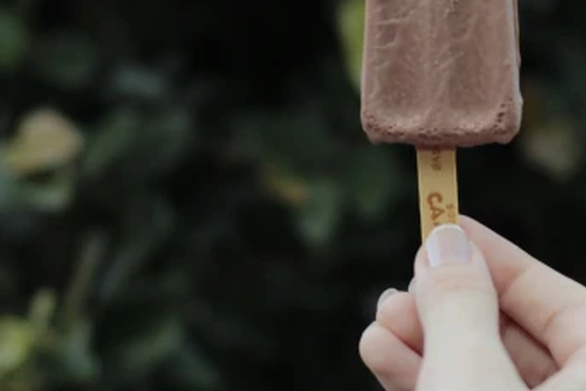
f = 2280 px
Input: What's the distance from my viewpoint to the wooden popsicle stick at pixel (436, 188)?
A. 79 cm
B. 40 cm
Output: A
